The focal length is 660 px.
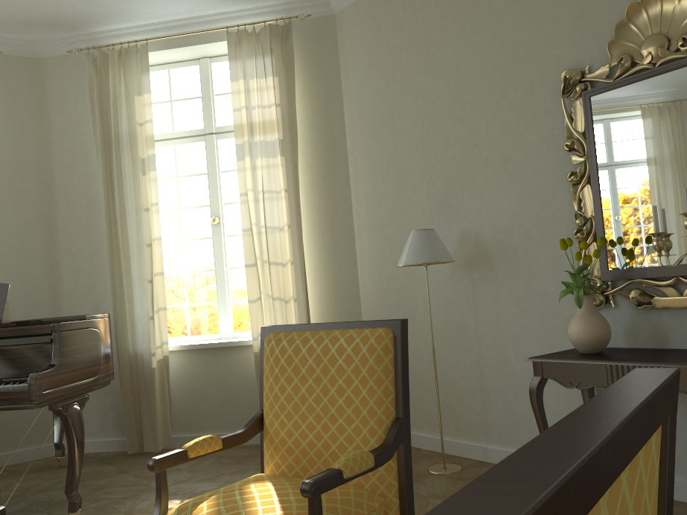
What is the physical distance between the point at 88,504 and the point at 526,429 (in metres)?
2.77

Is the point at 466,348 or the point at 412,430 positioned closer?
the point at 466,348

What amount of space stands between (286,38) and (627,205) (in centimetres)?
310

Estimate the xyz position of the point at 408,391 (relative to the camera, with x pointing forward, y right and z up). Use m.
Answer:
(2.22, 0.22, -0.45)

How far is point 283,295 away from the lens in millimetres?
5258

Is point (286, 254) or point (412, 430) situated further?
point (286, 254)

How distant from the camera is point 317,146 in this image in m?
5.46

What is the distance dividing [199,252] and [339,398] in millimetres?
3852

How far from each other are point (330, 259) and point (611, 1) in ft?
9.11

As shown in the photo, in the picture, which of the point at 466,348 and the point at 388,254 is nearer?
the point at 466,348

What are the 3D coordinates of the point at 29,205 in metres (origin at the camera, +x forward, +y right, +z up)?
(5.67, -2.73, 0.46)

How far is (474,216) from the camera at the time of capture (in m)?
4.38

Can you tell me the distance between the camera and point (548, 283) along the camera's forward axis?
13.0 ft

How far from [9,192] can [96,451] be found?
234 cm

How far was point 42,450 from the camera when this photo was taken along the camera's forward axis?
5540 millimetres

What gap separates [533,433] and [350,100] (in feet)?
9.52

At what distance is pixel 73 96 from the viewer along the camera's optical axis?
577cm

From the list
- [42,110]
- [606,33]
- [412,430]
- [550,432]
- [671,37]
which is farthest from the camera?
[42,110]

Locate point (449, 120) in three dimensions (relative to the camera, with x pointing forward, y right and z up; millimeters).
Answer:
(4520, 725, 936)

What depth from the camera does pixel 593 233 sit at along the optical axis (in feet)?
12.0

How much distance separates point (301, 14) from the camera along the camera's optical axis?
550 cm

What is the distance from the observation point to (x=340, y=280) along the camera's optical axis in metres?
5.39

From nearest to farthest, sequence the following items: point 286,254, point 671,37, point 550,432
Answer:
1. point 550,432
2. point 671,37
3. point 286,254
